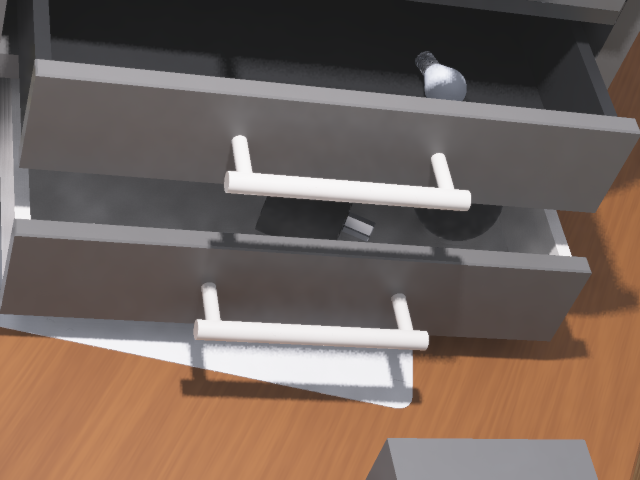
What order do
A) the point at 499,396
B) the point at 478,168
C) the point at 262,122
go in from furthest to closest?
the point at 499,396 → the point at 478,168 → the point at 262,122

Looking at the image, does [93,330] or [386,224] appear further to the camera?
[386,224]

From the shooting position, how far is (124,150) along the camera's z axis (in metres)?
0.77

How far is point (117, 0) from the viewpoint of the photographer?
2.883 feet

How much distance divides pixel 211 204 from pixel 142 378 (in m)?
0.13

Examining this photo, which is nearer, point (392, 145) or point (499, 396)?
point (392, 145)

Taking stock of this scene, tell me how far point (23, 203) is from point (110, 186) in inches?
4.08

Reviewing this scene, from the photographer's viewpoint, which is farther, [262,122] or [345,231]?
[345,231]

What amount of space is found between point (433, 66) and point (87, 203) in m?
0.22

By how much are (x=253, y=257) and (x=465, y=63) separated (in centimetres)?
20.6

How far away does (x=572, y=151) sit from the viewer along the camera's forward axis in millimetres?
826

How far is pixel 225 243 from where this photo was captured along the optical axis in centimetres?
80.5

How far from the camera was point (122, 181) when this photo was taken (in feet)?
2.97

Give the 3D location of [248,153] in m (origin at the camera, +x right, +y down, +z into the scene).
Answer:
(-0.036, -0.044, 0.773)

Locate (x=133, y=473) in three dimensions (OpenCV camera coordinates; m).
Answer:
(-0.098, 0.122, 0.795)

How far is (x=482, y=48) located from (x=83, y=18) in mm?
249

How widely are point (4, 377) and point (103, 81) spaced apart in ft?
0.59

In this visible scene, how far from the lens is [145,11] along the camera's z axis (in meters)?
0.88

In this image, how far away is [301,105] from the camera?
76.9cm

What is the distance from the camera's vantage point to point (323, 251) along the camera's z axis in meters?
0.82

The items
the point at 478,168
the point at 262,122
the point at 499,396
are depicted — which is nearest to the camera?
the point at 262,122

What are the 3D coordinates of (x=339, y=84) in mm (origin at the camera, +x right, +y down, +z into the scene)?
(11, -90, 882)

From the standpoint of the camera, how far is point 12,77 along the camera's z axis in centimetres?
84.2
